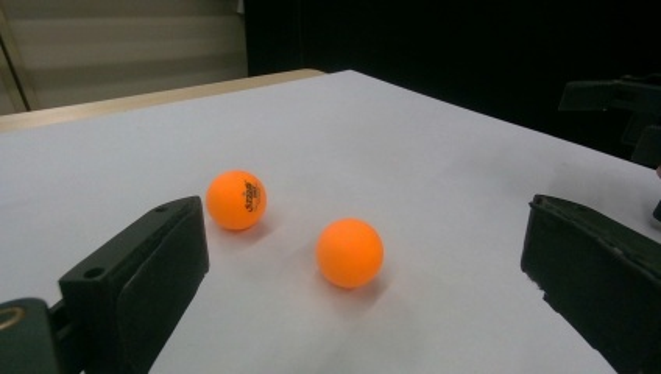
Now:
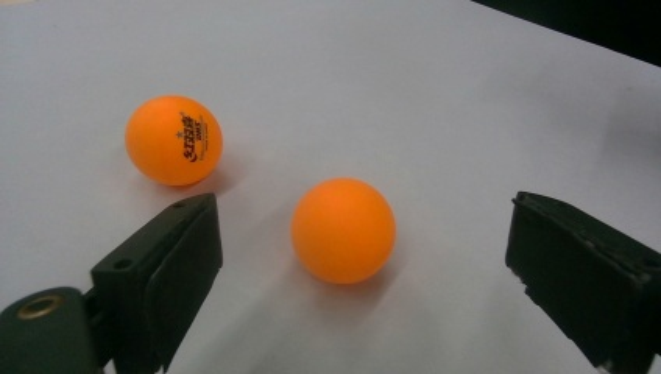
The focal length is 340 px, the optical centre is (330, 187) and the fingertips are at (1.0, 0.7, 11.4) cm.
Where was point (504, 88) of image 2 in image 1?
[467, 165]
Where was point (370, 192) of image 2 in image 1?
[366, 225]
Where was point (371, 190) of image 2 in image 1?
[367, 225]
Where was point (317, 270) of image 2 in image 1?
[332, 275]
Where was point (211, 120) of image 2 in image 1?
[261, 186]
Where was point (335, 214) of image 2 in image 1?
[344, 237]
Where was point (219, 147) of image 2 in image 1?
[264, 204]
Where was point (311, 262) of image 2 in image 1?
[328, 269]
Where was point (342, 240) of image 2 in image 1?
[348, 253]
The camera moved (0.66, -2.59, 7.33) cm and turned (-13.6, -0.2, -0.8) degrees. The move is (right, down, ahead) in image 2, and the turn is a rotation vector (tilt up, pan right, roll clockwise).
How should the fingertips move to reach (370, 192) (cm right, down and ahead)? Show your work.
Match in image 1: (366, 225)
Lens distortion: small
Corrected for the turn = (366, 225) rotated by (13.6, 0.2, 0.8) degrees = (367, 144)
Parallax in y = 144 - 192 = -48 px
Pixels from centre = 144 - 187 = -43 px
Depth = (focal length × move down - pixels from centre × move ahead) / parallax = (340 × (-2.59) - (-43) × 7.33) / (-48) = (-880.6 - (-315.19)) / (-48) = -565.41 / (-48) = 11.8 cm
Right of the camera = (x - centre x) × depth / focal length = (370 - 330) × 11.8 / 340 = 1.4 cm
Down from the camera = (y - centre y) × depth / focal length = (192 - 187) × 11.8 / 340 = 0.2 cm
From the fingertips = (right, down, depth) - fingertips = (1.4, 0.2, 11.8) - (1.0, 0.7, 11.4) = (0.4, -0.5, 0.4) cm
If I closed now, would that point be between the fingertips? maybe
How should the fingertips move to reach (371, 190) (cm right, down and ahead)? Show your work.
Match in image 1: (367, 225)
Lens distortion: small
Corrected for the turn = (367, 225) rotated by (13.6, 0.2, 0.8) degrees = (368, 144)
Parallax in y = 144 - 190 = -46 px
Pixels from centre = 144 - 187 = -43 px
Depth = (focal length × move down - pixels from centre × move ahead) / parallax = (340 × (-2.59) - (-43) × 7.33) / (-46) = (-880.6 - (-315.19)) / (-46) = -565.41 / (-46) = 12.3 cm
Right of the camera = (x - centre x) × depth / focal length = (371 - 330) × 12.3 / 340 = 1.5 cm
Down from the camera = (y - centre y) × depth / focal length = (190 - 187) × 12.3 / 340 = 0.1 cm
From the fingertips = (right, down, depth) - fingertips = (1.5, 0.1, 12.3) - (1.0, 0.7, 11.4) = (0.5, -0.6, 0.9) cm
If I closed now, would that point be between the fingertips? maybe
